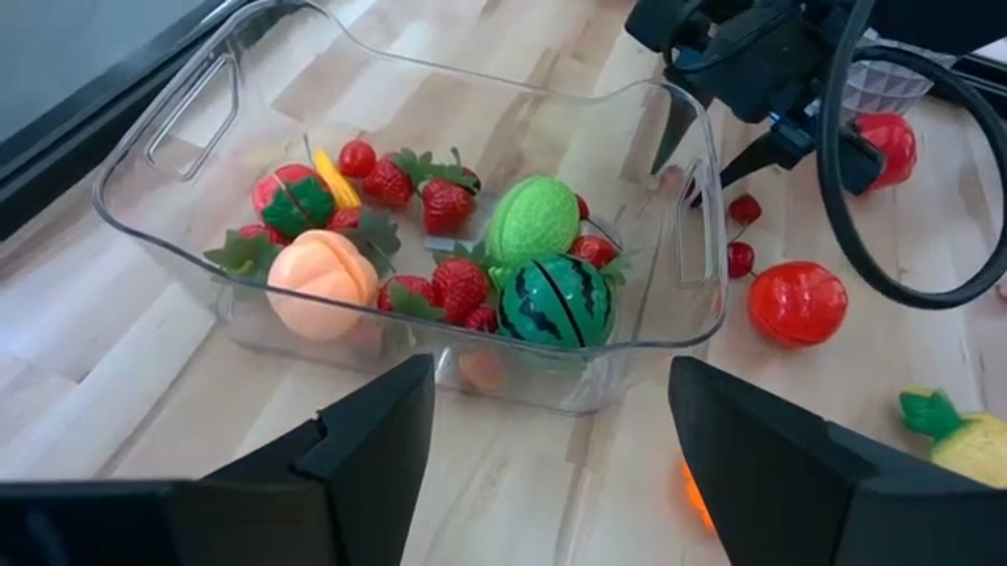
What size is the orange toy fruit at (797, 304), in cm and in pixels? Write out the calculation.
Real span ≈ 5.2 cm
Opposite edges: (797, 261), (797, 346)
Span in the image = 346 − 261 = 85 px
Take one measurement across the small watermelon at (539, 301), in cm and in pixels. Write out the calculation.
Real span ≈ 5.6 cm
Opposite edges: (499, 301), (611, 301)
Span in the image = 611 − 499 = 112 px
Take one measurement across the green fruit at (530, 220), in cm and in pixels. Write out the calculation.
Real span ≈ 5.2 cm
Opposite edges: (491, 220), (578, 220)
Span in the image = 578 − 491 = 87 px
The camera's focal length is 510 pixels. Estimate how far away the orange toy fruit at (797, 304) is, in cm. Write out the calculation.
Distance = focal length × real span / span in the image = 510 × 5.2 / 85 = 31.2 cm
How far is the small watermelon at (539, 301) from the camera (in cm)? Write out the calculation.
Distance = focal length × real span / span in the image = 510 × 5.6 / 112 = 25.5 cm
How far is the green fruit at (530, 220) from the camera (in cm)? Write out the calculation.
Distance = focal length × real span / span in the image = 510 × 5.2 / 87 = 30.5 cm
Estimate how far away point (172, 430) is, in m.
0.25
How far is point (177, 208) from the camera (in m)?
0.32
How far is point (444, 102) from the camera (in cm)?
40.5
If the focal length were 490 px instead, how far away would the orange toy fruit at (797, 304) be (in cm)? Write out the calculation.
Distance = focal length × real span / span in the image = 490 × 5.2 / 85 = 30.0 cm
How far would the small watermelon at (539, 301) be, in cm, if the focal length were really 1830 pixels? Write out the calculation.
Distance = focal length × real span / span in the image = 1830 × 5.6 / 112 = 91.5 cm
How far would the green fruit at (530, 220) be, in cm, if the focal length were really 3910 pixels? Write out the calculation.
Distance = focal length × real span / span in the image = 3910 × 5.2 / 87 = 233.7 cm
